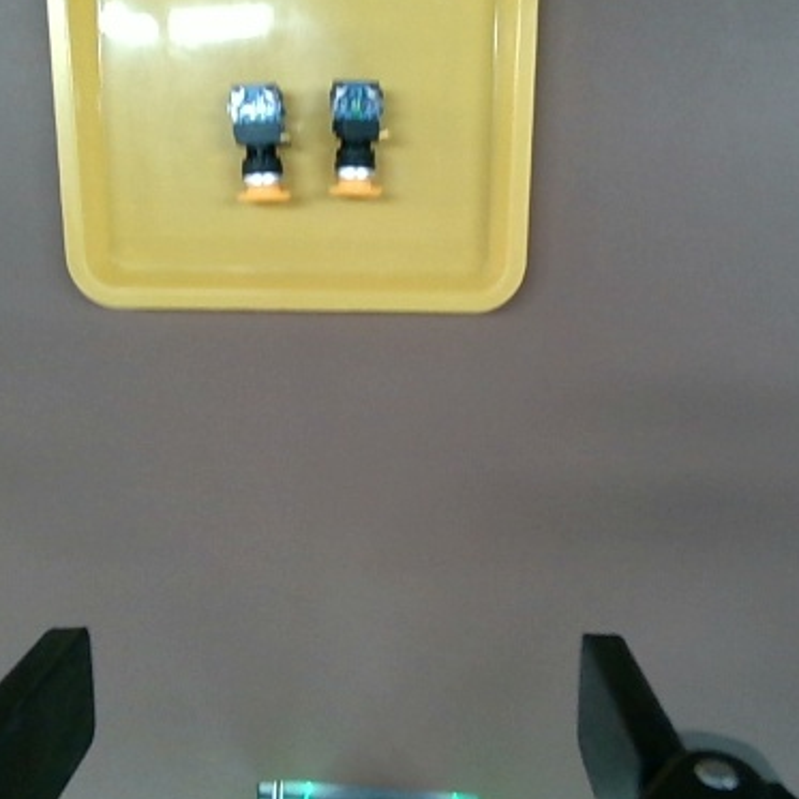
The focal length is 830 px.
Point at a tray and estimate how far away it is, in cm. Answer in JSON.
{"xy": [416, 243], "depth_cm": 62.3}
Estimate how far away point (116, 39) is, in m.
0.59
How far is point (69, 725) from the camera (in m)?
0.14
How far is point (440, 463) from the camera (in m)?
0.66
